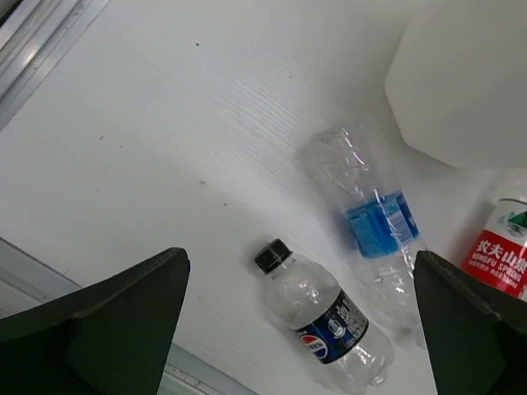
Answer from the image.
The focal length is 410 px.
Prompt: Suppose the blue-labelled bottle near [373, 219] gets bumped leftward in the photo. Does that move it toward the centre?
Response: Yes.

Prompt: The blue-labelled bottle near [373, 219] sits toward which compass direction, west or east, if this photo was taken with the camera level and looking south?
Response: West.

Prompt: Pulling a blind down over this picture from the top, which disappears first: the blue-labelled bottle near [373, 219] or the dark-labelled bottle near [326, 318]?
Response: The blue-labelled bottle.

